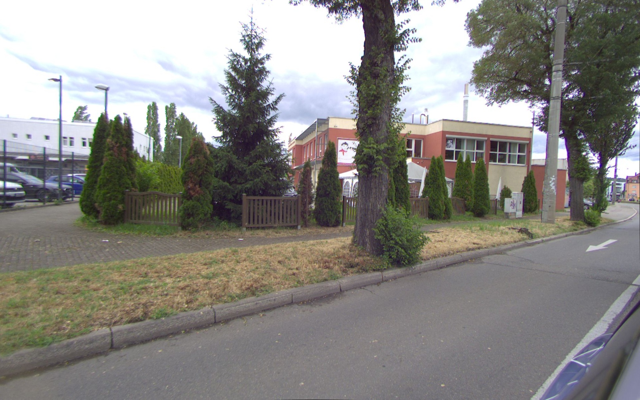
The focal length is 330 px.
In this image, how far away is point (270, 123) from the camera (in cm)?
1173

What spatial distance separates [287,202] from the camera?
1119 cm

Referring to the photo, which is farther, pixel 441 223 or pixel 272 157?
pixel 441 223

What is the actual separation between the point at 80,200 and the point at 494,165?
92.3 ft

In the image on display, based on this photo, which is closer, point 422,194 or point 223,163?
point 223,163

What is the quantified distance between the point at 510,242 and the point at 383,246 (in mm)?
5991

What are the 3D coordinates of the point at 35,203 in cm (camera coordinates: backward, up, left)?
(-1646, -34, 1391)

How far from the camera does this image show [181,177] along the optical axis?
30.9 feet

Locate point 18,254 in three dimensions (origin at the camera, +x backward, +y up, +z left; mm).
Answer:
(-6340, -1066, 5694)

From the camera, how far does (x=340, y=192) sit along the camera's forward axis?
1224 centimetres

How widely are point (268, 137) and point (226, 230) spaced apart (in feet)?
10.6

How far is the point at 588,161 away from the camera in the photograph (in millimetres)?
17565

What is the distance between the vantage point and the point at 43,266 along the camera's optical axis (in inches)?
220

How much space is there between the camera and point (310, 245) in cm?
717

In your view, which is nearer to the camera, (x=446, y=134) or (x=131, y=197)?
(x=131, y=197)

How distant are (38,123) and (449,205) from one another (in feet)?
220

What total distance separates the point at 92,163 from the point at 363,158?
354 inches

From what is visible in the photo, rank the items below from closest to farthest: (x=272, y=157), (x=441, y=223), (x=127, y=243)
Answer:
(x=127, y=243)
(x=272, y=157)
(x=441, y=223)

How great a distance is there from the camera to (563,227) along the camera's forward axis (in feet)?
48.5

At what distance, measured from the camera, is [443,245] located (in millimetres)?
8380

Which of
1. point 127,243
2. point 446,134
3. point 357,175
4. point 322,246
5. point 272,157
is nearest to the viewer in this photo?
point 357,175

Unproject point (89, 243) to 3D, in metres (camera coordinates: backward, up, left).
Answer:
(-7.51, -1.03, 5.13)

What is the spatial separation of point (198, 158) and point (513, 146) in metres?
27.7
